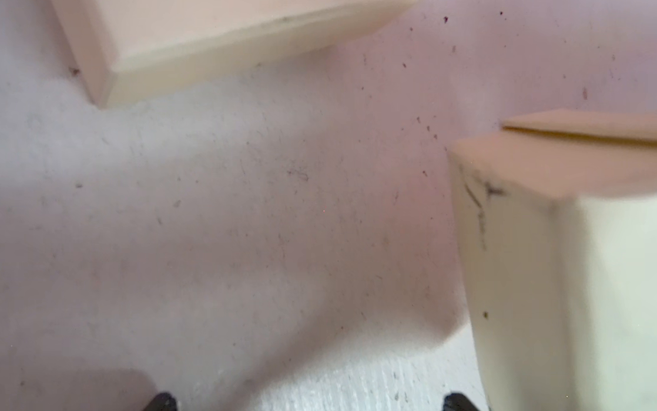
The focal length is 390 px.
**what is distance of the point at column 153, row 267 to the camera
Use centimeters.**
Looks like 9.8 centimeters.

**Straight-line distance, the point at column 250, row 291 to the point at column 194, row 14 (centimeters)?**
Looks like 7.0 centimeters.

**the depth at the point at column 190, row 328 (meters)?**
That's 0.102 meters.

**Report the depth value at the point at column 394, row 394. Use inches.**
The depth is 5.6 inches.

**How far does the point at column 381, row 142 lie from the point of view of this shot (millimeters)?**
It's about 149 millimeters away.

